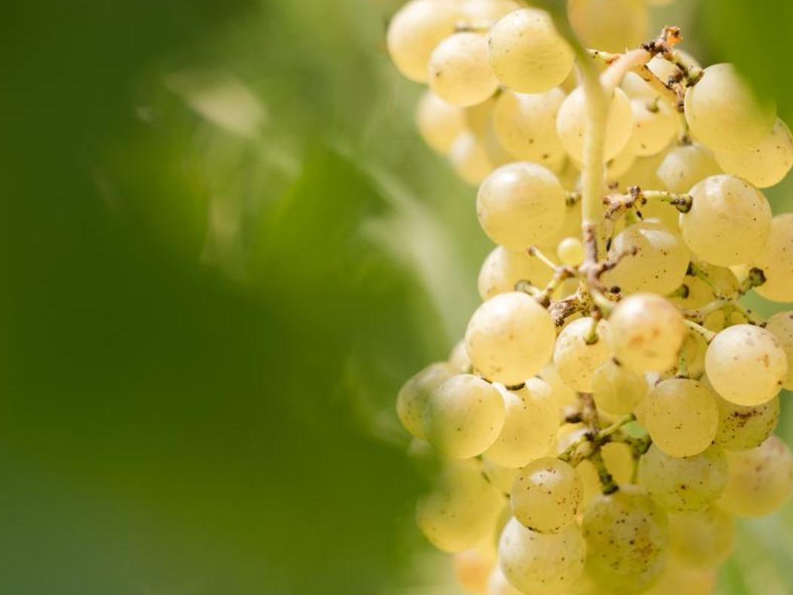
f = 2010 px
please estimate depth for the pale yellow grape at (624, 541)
0.339 m
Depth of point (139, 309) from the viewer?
0.186 m
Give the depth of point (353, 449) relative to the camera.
0.189 m
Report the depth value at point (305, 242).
0.193 m
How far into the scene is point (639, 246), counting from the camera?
0.325 m
